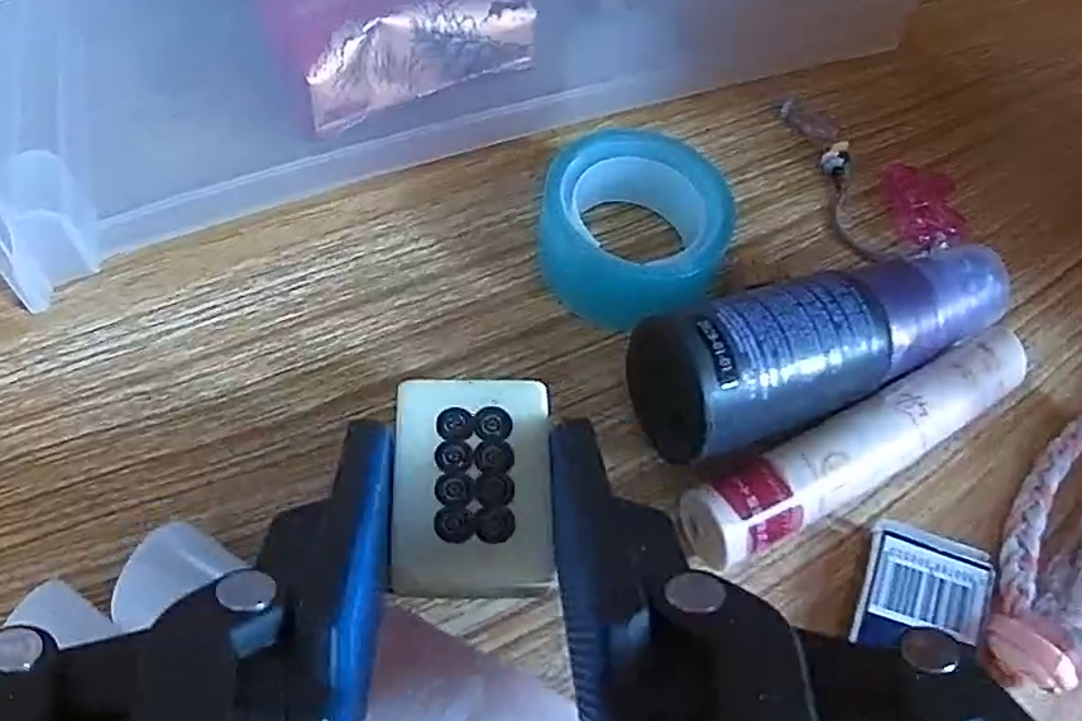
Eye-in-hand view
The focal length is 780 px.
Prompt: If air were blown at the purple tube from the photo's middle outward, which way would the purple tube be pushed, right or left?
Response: right

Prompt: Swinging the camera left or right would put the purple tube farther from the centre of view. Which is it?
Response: left

